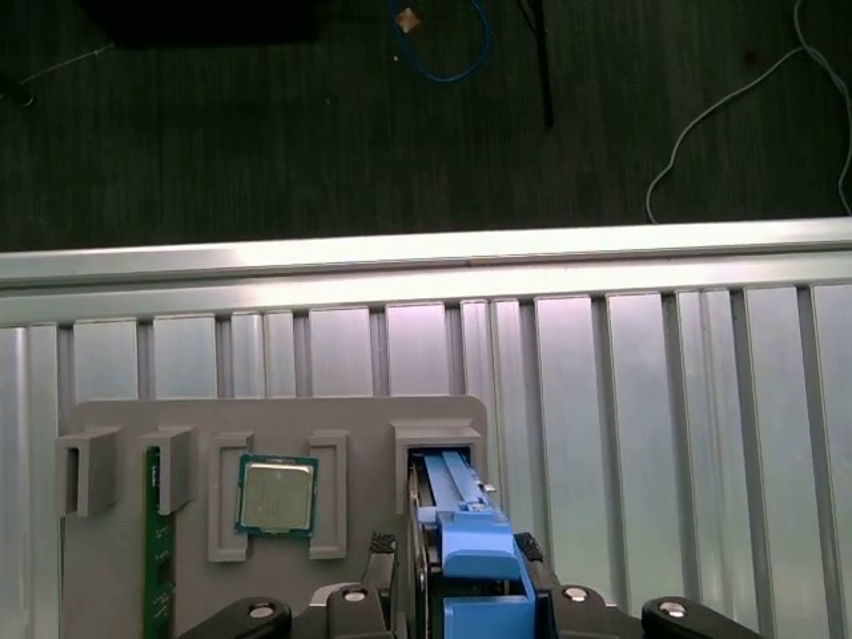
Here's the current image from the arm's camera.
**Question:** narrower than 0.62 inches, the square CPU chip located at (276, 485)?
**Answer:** no

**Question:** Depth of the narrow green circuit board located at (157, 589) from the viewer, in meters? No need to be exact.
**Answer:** The camera is 0.24 meters from the narrow green circuit board located at (157, 589).

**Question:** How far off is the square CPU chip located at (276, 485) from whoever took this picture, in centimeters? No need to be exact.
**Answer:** Depth: 25 centimeters.

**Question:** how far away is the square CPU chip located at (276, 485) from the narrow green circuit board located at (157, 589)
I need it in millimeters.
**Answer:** Just about 68 millimeters.

